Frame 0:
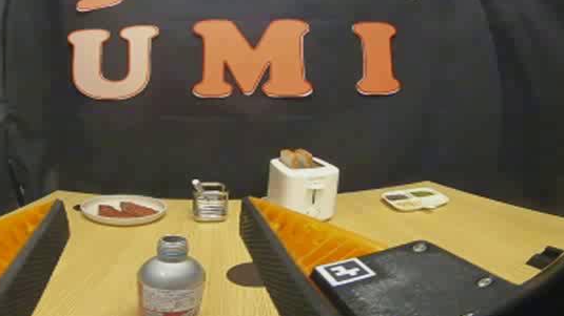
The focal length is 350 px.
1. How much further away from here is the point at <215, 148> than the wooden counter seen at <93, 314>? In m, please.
0.725
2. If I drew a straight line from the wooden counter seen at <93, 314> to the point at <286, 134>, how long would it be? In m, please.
0.856
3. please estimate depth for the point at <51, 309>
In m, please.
0.362
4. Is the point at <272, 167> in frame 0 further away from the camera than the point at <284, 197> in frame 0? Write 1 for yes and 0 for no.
1
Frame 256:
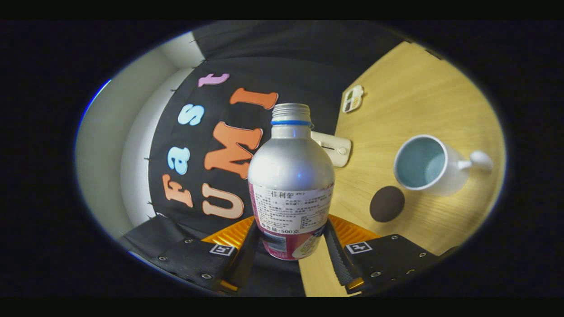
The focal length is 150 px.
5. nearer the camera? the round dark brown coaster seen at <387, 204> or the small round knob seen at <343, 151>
round dark brown coaster
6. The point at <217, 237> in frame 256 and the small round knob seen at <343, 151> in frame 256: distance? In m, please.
0.467
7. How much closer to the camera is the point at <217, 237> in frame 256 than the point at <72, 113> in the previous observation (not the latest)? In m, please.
0.946
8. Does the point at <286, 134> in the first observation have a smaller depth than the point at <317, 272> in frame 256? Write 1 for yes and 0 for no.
0
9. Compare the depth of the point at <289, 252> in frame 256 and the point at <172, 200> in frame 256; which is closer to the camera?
point at <289, 252> in frame 256
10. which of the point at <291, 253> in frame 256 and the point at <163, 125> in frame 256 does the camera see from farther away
point at <163, 125> in frame 256
